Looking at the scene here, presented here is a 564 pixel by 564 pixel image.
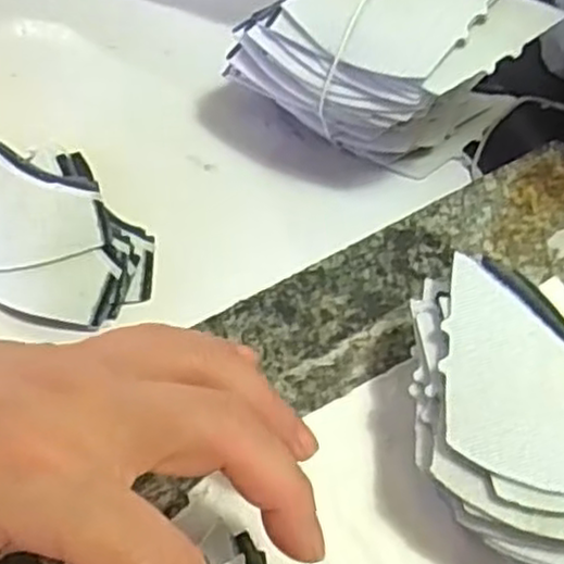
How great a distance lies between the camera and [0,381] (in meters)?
0.198

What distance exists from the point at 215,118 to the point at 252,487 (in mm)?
227

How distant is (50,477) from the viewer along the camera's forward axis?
186 millimetres

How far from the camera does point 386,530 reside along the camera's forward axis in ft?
0.884

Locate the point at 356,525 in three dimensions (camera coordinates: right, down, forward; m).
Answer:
(0.026, 0.084, 0.270)

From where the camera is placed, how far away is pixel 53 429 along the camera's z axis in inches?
7.62

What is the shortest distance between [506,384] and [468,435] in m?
0.021

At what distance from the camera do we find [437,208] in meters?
0.330

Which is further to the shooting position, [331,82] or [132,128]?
[132,128]

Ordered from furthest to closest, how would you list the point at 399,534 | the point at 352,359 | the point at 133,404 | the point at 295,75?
1. the point at 295,75
2. the point at 352,359
3. the point at 399,534
4. the point at 133,404

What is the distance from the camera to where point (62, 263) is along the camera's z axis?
0.340m

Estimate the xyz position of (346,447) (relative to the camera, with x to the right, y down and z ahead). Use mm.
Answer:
(23, 60, 282)

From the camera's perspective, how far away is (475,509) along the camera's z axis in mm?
235

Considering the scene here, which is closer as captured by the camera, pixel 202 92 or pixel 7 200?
pixel 7 200

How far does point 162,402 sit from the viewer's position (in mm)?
211

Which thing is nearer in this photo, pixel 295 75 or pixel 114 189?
pixel 295 75

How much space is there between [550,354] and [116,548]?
0.144 meters

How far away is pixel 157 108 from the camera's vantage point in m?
0.398

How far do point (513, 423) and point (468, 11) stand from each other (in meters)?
0.169

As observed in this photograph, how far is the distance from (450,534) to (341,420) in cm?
5.4

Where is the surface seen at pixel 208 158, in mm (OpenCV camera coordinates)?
(-36, -61, 382)

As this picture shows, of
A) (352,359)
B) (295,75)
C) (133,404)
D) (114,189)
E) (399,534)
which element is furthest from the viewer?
(114,189)

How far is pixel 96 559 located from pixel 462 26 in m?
0.238
